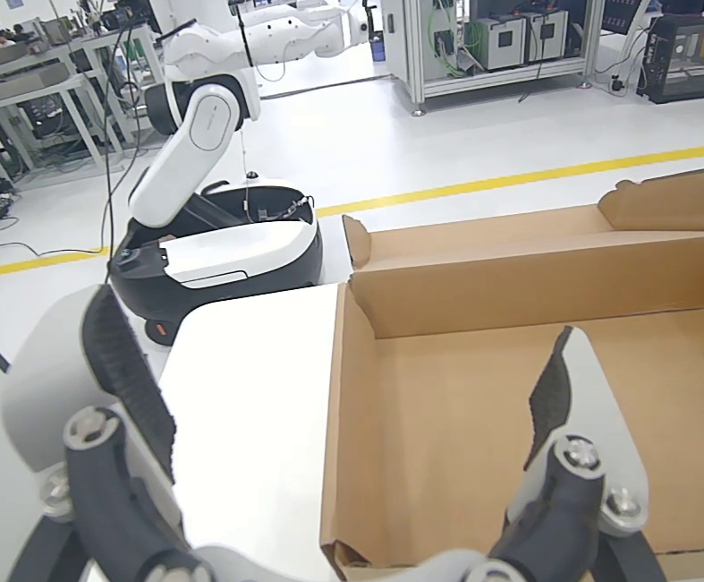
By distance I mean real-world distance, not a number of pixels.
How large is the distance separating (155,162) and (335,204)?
1.051 metres

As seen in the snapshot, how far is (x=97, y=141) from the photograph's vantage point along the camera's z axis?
11.193 ft

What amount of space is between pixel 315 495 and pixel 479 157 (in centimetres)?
235.9

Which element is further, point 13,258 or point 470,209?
point 13,258

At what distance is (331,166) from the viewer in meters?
2.557

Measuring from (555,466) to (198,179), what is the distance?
1.400m

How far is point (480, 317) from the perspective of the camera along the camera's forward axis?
14.81 inches

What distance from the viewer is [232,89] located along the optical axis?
1.198 meters

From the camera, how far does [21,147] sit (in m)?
3.355

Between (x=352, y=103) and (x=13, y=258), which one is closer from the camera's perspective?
(x=13, y=258)

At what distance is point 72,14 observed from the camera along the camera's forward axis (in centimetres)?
370.7

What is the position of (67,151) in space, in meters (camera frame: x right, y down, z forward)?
(-2.402, -1.180, 3.478)

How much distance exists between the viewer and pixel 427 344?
0.378 meters

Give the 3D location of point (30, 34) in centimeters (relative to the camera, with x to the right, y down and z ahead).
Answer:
(-275.9, -221.3, 347.2)

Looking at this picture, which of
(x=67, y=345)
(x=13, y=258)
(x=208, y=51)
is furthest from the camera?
(x=13, y=258)

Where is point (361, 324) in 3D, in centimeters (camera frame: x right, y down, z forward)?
(0.8, 2.8, 35.7)

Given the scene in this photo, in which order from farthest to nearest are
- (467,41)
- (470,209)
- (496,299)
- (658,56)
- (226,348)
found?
(467,41), (658,56), (470,209), (226,348), (496,299)

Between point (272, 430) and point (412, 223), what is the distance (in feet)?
5.618

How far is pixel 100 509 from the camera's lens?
0.069 m

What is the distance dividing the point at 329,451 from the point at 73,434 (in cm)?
17.2

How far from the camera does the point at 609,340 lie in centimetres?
34.9

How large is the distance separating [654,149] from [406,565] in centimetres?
261.0

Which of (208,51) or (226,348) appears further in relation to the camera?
(208,51)
